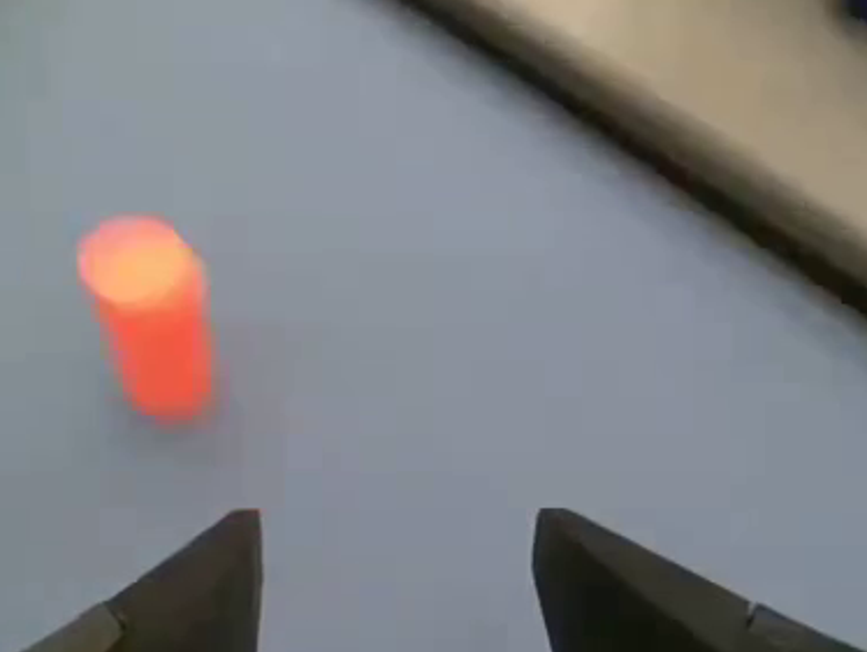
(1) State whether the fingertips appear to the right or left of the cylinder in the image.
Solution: Right.
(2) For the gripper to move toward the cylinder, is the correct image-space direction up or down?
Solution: Up.
